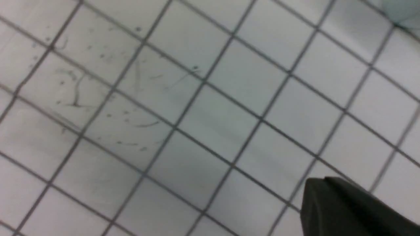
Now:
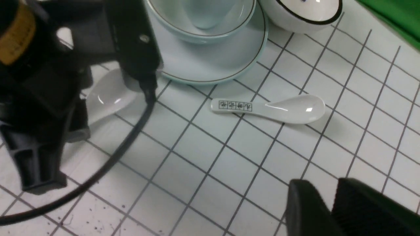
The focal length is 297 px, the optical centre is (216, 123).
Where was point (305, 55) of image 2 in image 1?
out of view
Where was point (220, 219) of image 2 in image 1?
[286, 58]
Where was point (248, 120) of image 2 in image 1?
out of view
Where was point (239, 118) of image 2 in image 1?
out of view
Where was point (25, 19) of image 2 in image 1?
moved
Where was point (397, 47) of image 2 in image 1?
out of view
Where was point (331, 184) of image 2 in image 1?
out of view
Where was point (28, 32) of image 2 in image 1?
moved
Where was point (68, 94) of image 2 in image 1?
moved
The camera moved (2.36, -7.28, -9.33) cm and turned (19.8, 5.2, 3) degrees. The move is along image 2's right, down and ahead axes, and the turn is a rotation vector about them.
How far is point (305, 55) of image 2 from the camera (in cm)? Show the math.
In image 1: out of view, so can't triangulate
Depth ≈ 39.1 cm
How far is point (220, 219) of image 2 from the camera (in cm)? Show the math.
In image 1: (286, 58)
Lens distortion: small
Corrected for the turn = (286, 58) rotated by (-19.8, -5.2, -3) degrees = (256, 159)
Disparity in y = 159 - 219 = -60 px
Pixels from centre = 159 - 123 = 36 px
Depth = (focal length * move down - pixels from centre * move ahead) / disparity = (297 * (-7.28) - 36 * (-9.33)) / (-60) = (-2162.16 - (-335.88)) / (-60) = -1826.28 / (-60) = 30.4 cm
